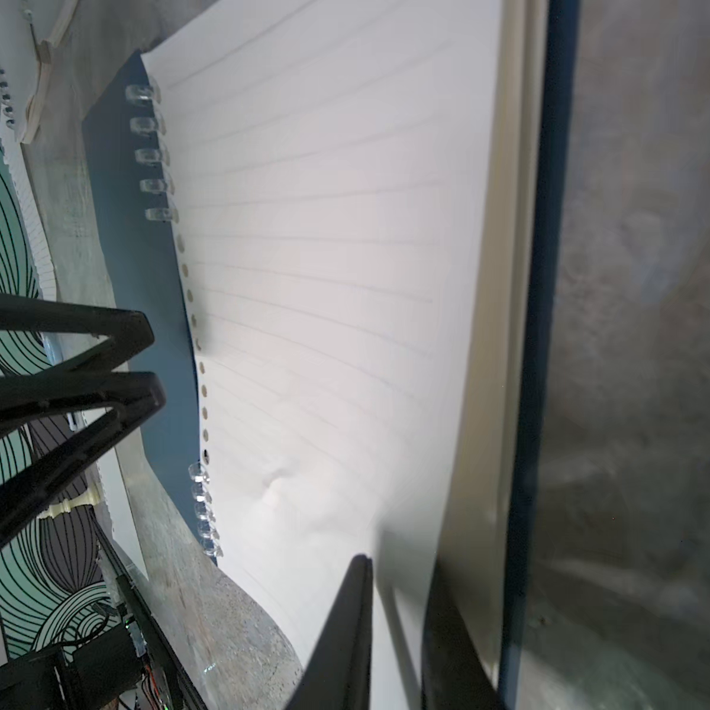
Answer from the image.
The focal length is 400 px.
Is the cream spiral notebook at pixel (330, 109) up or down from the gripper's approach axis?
up
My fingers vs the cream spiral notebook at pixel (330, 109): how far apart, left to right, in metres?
left: 0.012 metres
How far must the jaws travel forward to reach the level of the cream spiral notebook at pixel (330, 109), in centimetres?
3.5 centimetres
